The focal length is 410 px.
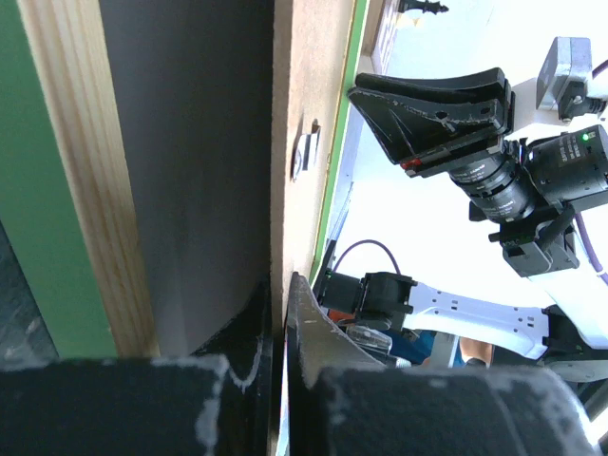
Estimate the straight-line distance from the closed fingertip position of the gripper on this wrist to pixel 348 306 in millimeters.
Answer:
536

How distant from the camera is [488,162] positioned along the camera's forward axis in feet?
1.206

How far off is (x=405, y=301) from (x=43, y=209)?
2.029 feet

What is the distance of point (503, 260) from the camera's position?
92.4cm

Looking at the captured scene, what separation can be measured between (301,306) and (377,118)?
0.296 metres

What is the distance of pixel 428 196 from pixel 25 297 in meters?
0.874

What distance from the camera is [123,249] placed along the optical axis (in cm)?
9.5

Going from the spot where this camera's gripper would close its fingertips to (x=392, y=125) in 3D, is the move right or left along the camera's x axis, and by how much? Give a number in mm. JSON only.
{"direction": "right", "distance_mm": 87}

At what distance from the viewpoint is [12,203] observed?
75 mm

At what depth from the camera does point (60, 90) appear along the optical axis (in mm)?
66

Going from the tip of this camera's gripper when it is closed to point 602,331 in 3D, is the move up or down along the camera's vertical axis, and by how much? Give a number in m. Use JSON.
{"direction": "down", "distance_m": 0.108}

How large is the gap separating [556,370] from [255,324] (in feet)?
2.132

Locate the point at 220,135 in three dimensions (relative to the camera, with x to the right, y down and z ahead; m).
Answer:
(-0.031, -0.034, 0.152)

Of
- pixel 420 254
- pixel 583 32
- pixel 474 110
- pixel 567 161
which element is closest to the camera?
pixel 474 110

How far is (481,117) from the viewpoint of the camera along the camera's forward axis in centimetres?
33.2

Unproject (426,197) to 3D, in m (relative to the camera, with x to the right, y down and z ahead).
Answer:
(0.261, -0.066, 0.896)

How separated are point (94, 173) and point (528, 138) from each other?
39.5cm

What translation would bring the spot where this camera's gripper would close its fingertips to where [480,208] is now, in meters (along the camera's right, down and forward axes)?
(0.188, -0.039, 0.278)

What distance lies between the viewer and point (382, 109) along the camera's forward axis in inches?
14.24

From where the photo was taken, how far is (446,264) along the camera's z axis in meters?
0.970

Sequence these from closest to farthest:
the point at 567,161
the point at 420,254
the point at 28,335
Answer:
the point at 28,335 < the point at 567,161 < the point at 420,254

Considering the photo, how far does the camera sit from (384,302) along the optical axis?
2.124ft

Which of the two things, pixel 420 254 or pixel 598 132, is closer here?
pixel 598 132

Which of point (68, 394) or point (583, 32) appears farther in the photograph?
point (583, 32)

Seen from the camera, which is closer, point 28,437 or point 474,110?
point 28,437

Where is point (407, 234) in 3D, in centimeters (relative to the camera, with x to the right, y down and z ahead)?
(23.5, 1.4, 95.6)

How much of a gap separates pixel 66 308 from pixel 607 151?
42.0cm
